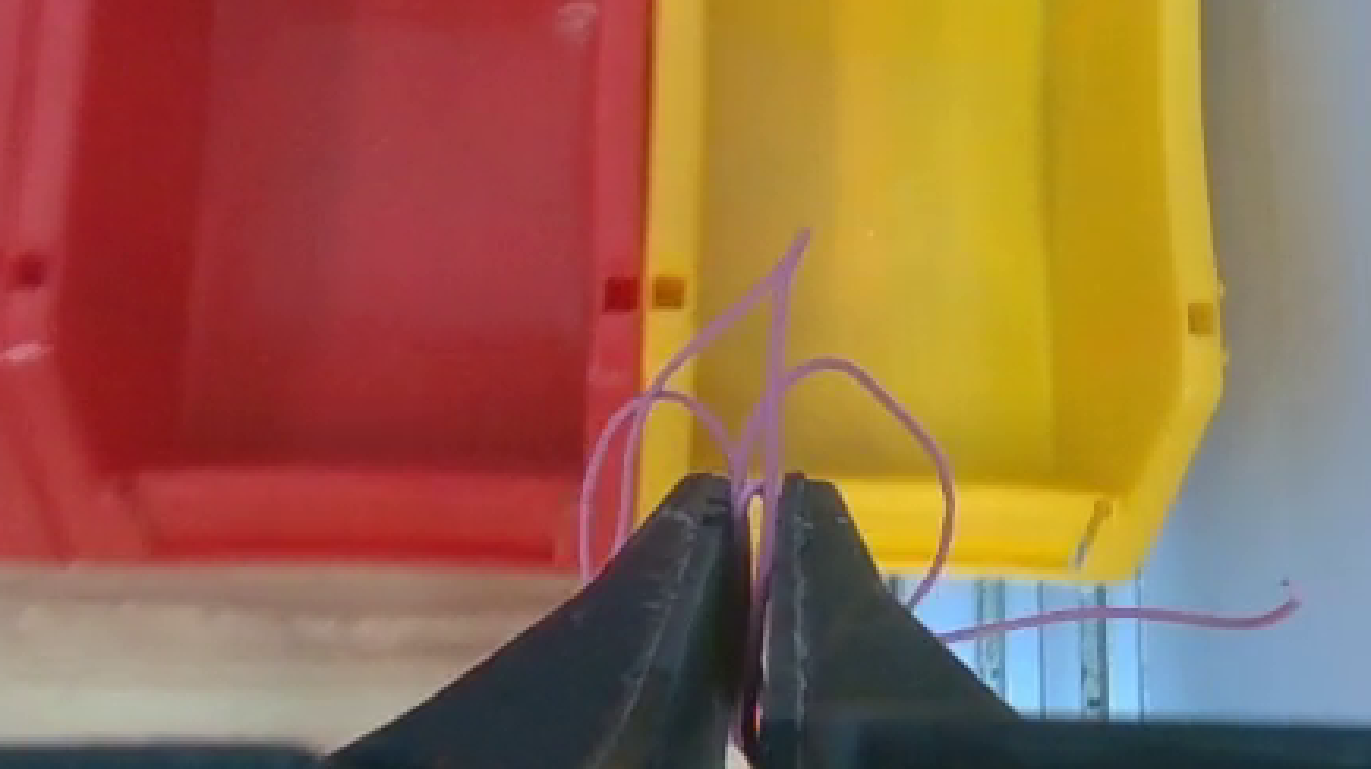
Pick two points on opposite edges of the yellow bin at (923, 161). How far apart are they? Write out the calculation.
Actual size ≈ 12.1 cm
Endpoints: (653, 152), (1204, 171)
Size in the image = sqrt((1204 - 653)^2 + (171 - 152)^2) = 551 px
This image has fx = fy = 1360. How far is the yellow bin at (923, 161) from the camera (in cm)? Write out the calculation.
Depth = focal length * actual size / size in the image = 1360 * 12.1 / 551 = 29.9 cm
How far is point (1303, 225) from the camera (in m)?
0.297
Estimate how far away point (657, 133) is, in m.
0.278
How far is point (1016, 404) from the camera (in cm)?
35.4
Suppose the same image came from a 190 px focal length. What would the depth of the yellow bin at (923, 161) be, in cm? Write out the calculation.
Depth = focal length * actual size / size in the image = 190 * 12.1 / 551 = 4.2 cm
